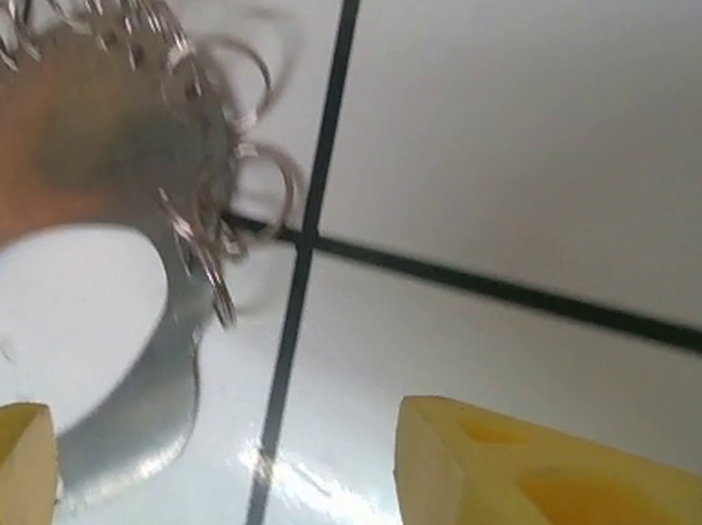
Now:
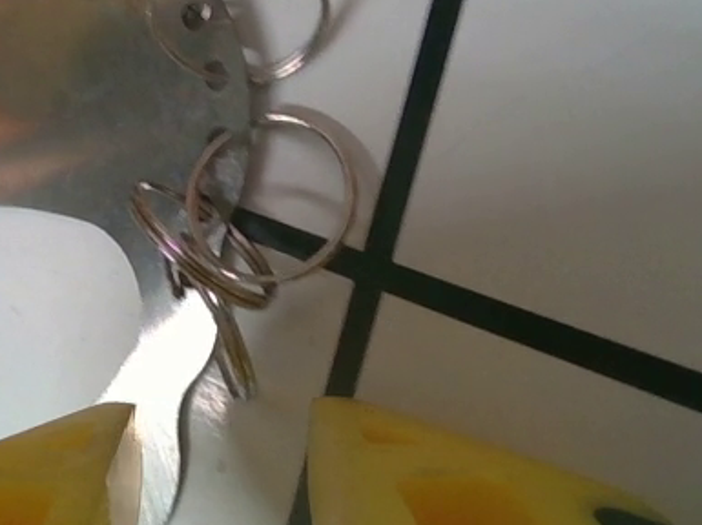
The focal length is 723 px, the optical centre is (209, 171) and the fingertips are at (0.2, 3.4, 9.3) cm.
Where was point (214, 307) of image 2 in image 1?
[213, 275]
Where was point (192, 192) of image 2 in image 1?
[195, 202]
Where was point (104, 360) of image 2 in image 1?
[142, 324]
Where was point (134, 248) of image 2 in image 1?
[160, 243]
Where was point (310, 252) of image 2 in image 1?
[269, 232]
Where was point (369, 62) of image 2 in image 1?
[296, 113]
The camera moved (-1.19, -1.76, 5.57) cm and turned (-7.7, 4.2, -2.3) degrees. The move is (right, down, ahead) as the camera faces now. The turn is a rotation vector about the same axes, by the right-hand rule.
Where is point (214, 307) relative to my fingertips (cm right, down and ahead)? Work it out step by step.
In image 1: (213, 275)
Lens distortion: small
Without the rotation = (213, 275) rotated by (7.7, -4.2, 2.3) degrees = (158, 176)
Disparity in y = 176 - 307 = -131 px
Pixels from centre = 176 - 171 = 5 px
Depth = (focal length * move down - pixels from centre * move ahead) / disparity = (723 * (-1.76) - 5 * 5.57) / (-131) = (-1272.48 - 27.85) / (-131) = -1300.33 / (-131) = 9.9 cm
Right of the camera = (x - centre x) * depth / focal length = (214 - 209) * 9.9 / 723 = 0.1 cm
Down from the camera = (y - centre y) * depth / focal length = (307 - 171) * 9.9 / 723 = 1.9 cm
From the fingertips = (right, down, depth) - fingertips = (0.1, 1.9, 9.9) - (0.2, 3.4, 9.3) = (-0.1, -1.5, 0.6) cm
Between the fingers? maybe
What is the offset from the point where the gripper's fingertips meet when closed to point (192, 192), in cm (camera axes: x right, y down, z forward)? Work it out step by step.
In image 1: (195, 202)
Lens distortion: small
Without the rotation = (195, 202) rotated by (7.7, -4.2, 2.3) degrees = (142, 103)
Disparity in y = 103 - 192 = -89 px
Pixels from centre = 103 - 171 = -68 px
Depth = (focal length * move down - pixels from centre * move ahead) / disparity = (723 * (-1.76) - (-68) * 5.57) / (-89) = (-1272.48 - (-378.76)) / (-89) = -893.72 / (-89) = 10.0 cm
Right of the camera = (x - centre x) * depth / focal length = (192 - 209) * 10.0 / 723 = -0.2 cm
Down from the camera = (y - centre y) * depth / focal length = (192 - 171) * 10.0 / 723 = 0.3 cm
From the fingertips = (right, down, depth) - fingertips = (-0.2, 0.3, 10.0) - (0.2, 3.4, 9.3) = (-0.4, -3.1, 0.7) cm
Between the fingers? no
